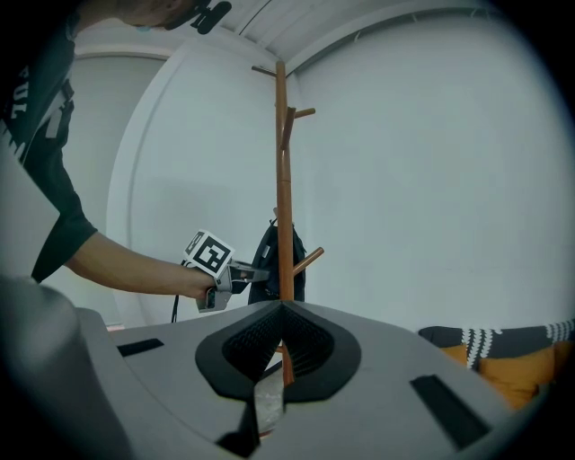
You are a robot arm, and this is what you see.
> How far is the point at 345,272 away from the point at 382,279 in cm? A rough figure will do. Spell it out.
Twenty-one centimetres
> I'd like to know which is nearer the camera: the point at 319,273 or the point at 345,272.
The point at 345,272
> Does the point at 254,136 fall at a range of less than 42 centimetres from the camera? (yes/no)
No
